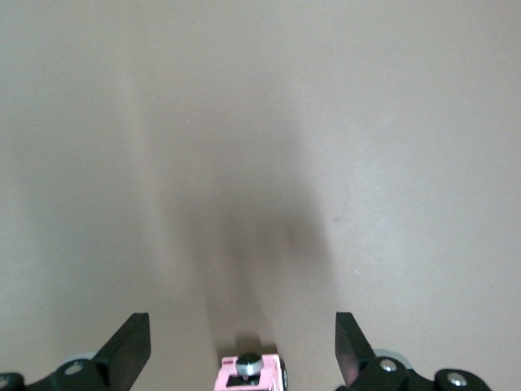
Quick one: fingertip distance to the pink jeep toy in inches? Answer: 4.2 inches.
